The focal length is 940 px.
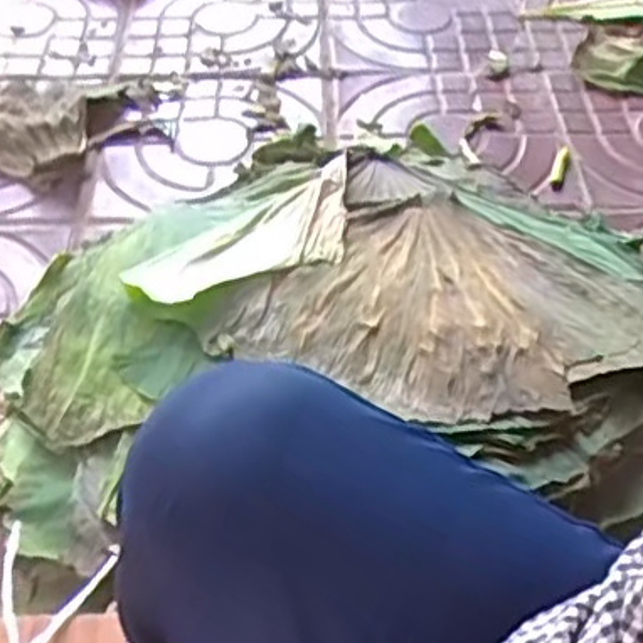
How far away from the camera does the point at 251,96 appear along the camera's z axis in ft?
4.096

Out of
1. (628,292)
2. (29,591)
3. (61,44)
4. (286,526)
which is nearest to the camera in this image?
(286,526)

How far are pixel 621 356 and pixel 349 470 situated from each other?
445 mm

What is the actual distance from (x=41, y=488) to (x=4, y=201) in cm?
52.5

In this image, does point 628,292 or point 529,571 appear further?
point 628,292

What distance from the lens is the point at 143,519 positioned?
404 millimetres

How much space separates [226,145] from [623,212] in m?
0.503

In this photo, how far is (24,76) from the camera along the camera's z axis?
1.294 meters

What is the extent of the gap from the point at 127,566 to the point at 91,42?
3.521ft

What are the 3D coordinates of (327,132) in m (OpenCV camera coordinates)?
(0.008, -0.245, 1.211)

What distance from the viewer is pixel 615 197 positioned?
1.144m

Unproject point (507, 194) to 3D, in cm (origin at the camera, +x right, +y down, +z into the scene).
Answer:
(20.0, -13.6, 99.7)

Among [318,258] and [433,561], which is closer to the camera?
[433,561]

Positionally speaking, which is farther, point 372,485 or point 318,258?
point 318,258

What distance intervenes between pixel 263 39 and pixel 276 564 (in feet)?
3.504

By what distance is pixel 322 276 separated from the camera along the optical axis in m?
0.797

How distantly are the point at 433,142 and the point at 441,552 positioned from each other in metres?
0.883

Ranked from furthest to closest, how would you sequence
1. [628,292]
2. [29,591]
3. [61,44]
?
[61,44], [628,292], [29,591]

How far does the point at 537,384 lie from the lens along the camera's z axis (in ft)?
2.379

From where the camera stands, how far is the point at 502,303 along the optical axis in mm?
783

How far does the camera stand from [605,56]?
1285 millimetres

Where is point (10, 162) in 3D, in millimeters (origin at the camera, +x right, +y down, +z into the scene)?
(-378, -194, 1159)

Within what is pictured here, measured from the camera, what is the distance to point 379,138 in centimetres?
120.3
